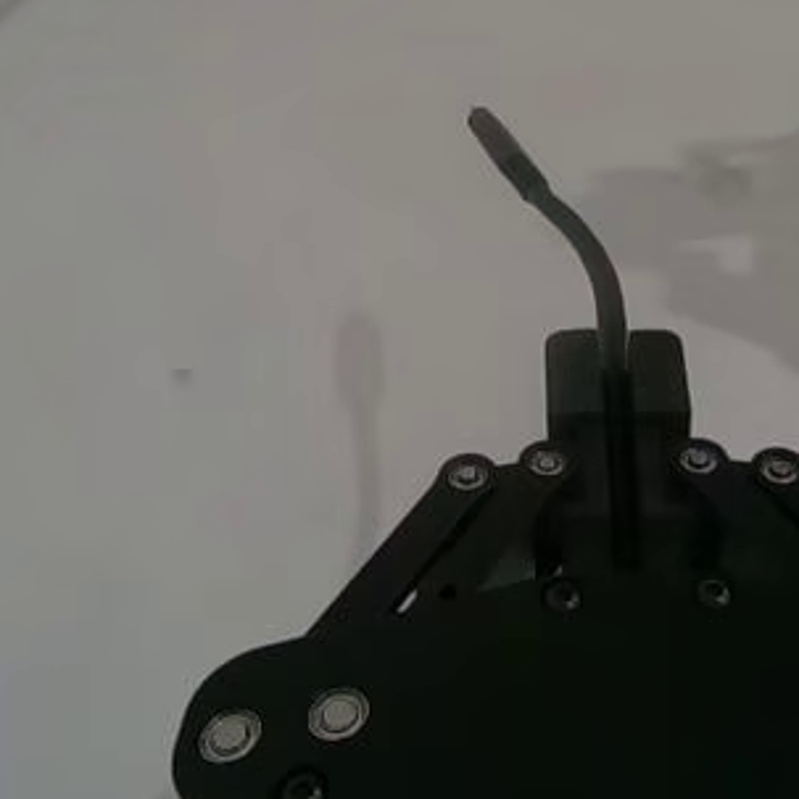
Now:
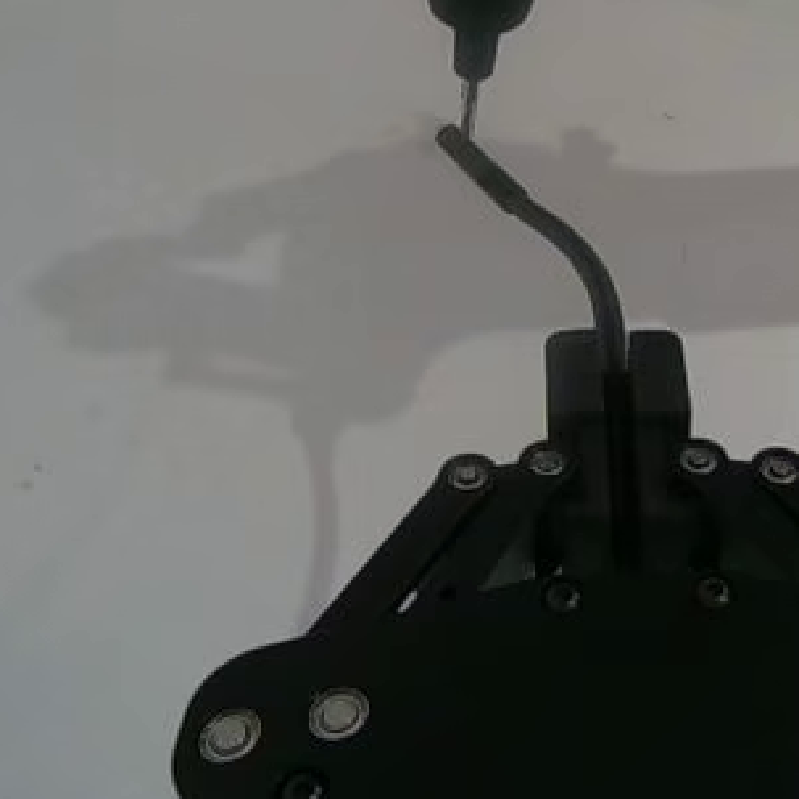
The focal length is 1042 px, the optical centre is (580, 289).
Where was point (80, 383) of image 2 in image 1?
[426, 419]
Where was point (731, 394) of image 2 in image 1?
out of view
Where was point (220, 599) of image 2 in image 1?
hidden
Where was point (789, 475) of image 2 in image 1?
on the gripper
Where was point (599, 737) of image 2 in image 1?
on the gripper
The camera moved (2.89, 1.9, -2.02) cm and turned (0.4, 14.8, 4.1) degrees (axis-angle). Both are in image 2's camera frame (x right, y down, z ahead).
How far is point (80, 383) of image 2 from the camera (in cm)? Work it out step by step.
In image 1: (426, 419)
Lens distortion: small
Without the rotation = (426, 419) rotated by (-0.4, -14.8, -4.1) degrees = (144, 458)
Disparity in y = 458 - 383 = 75 px
Pixels from centre = 458 - 289 = 169 px
Depth = (focal length × move down - pixels from centre × move ahead) / disparity = (1042 × 1.9 - 169 × (-2.02)) / 75 = (1979.8 - (-341.38)) / 75 = 2321.18 / 75 = 30.9 cm
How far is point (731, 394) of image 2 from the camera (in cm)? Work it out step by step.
In image 1: out of view, so can't triangulate
Depth ≈ 32.5 cm
